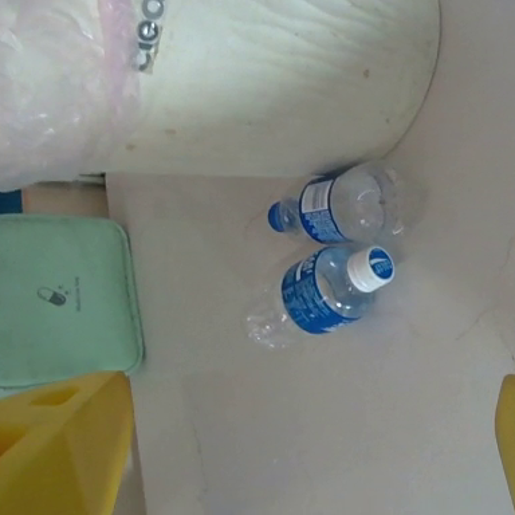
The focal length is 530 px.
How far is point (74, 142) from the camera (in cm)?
26.1
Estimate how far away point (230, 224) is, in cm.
62.6
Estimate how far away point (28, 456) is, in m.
0.063
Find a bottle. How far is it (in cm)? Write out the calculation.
Location: (326, 290)
Endpoints: (301, 260), (336, 328)
Apparent size = √((336 - 301)² + (328 - 260)²) = 76 px
Physical size ≈ 6.0 cm
Depth = focal length × physical size / apparent size = 530 × 6.0 / 76 = 41.8 cm
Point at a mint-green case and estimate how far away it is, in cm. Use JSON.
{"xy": [46, 302], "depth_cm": 73.8}
